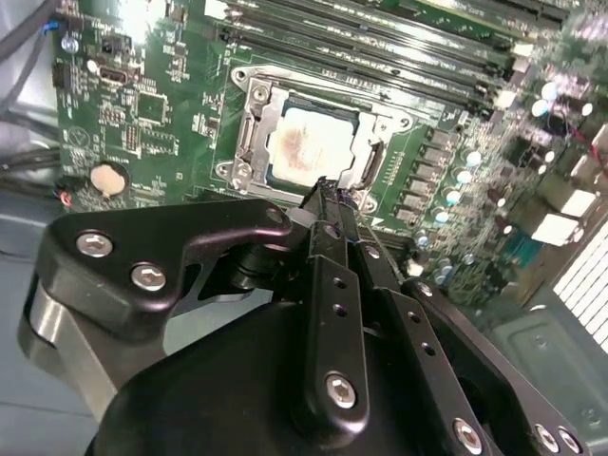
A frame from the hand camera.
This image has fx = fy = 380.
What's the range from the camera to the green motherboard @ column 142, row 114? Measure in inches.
I'd estimate 8.3 in.
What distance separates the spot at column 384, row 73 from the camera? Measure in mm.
198 mm or so.
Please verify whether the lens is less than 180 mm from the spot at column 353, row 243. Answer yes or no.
Yes.
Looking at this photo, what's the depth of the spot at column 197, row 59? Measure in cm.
Its depth is about 19.5 cm.
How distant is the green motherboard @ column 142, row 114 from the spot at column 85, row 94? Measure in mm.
Around 31 mm, point to point.
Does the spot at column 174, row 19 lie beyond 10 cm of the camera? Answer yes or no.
Yes.
